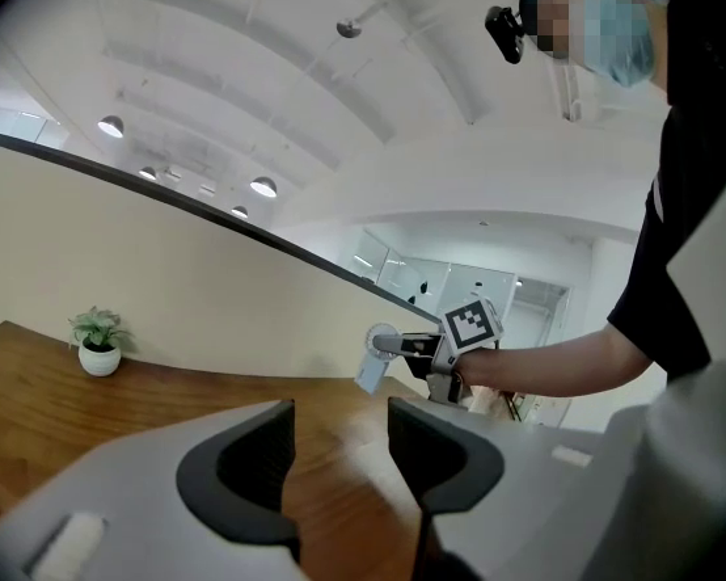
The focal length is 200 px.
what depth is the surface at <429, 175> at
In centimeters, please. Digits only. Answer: 225
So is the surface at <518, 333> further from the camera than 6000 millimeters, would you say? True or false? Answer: False
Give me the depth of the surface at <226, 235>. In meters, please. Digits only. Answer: 0.27
